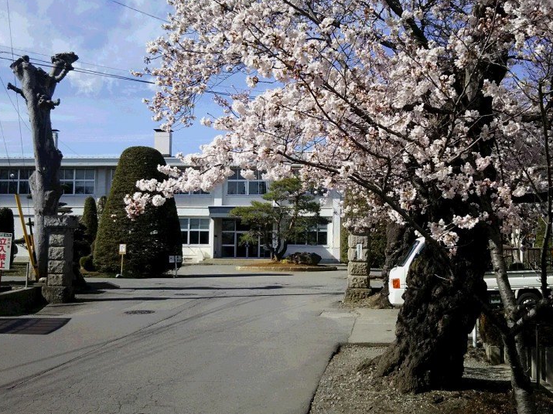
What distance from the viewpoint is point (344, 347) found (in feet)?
34.9

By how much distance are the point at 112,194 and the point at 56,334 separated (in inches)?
710

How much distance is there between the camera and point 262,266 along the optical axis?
3633 cm

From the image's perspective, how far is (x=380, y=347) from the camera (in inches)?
412

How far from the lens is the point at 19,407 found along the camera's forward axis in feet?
22.5

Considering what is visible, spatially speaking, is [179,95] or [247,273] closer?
[179,95]

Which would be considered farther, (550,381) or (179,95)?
(179,95)

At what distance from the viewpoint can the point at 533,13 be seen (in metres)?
5.41

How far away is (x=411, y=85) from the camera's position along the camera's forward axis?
19.7ft

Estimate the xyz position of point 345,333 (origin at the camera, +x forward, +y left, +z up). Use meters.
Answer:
(11.98, -1.32, -2.43)

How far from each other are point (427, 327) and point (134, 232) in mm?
23192

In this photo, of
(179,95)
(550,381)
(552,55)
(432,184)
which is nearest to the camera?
(552,55)

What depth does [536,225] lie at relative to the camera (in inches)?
373

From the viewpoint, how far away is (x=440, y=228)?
541 cm

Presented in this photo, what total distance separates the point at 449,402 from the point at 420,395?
38 centimetres

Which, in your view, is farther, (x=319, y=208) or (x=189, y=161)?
(x=319, y=208)

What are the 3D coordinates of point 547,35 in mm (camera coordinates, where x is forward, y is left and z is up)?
(5535, -2420, 1532)

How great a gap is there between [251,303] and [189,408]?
10278 mm

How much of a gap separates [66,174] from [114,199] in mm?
20173

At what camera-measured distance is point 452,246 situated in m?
5.58

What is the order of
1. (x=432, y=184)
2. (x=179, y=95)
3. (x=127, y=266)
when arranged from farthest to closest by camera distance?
(x=127, y=266)
(x=179, y=95)
(x=432, y=184)

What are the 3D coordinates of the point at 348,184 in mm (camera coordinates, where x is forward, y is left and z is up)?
(7074, -816, 259)

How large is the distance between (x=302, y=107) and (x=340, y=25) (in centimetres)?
177
